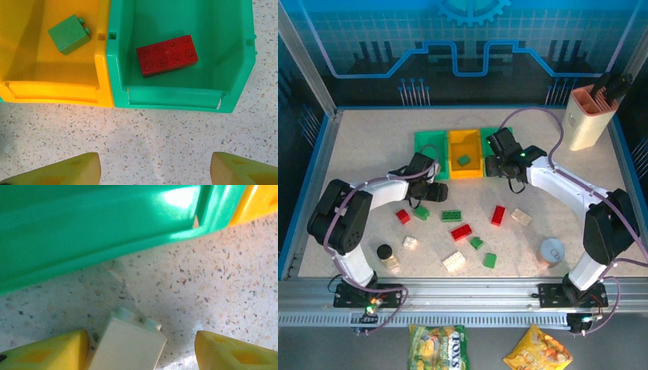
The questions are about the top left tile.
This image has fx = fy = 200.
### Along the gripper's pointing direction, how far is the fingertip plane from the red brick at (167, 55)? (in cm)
The red brick at (167, 55): 14.4 cm.

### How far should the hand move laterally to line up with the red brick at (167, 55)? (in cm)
Looks like 1.5 cm right.

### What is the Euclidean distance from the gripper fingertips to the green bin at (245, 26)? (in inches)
I estimate 5.3 in.

